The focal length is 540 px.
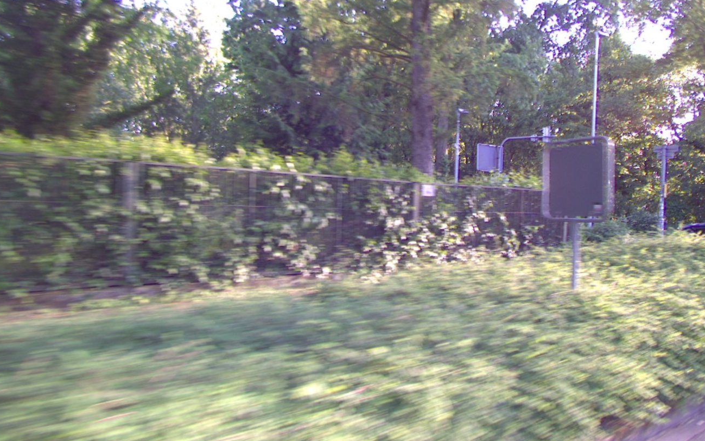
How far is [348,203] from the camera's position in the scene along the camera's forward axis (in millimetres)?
9140

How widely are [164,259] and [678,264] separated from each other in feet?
21.0

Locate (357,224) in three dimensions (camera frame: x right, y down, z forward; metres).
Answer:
(0.09, 0.07, 9.30)

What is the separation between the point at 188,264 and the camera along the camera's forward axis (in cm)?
730

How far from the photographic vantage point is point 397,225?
390 inches

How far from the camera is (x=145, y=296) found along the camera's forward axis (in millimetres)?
7008

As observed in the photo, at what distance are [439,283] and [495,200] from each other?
666cm

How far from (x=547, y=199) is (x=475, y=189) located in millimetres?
5940

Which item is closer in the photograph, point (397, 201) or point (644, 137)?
point (397, 201)

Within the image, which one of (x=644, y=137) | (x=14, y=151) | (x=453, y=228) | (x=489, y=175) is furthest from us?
(x=644, y=137)

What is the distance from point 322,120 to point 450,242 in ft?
29.3

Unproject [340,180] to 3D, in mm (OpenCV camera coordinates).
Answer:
(-193, -651, 8956)

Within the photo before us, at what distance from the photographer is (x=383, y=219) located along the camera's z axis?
31.2ft

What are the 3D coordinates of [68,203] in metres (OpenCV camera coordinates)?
(-3.50, -0.20, 6.76)

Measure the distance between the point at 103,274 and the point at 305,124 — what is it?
14797 millimetres

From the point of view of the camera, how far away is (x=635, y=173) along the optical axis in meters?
54.7

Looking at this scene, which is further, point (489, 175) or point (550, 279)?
point (489, 175)

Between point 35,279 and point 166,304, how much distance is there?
1.48 meters

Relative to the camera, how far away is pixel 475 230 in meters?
11.6

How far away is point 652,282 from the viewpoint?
16.3ft

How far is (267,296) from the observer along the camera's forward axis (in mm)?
7779

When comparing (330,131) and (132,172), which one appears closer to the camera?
(132,172)

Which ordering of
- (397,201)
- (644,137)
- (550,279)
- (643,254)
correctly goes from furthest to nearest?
(644,137)
(397,201)
(643,254)
(550,279)
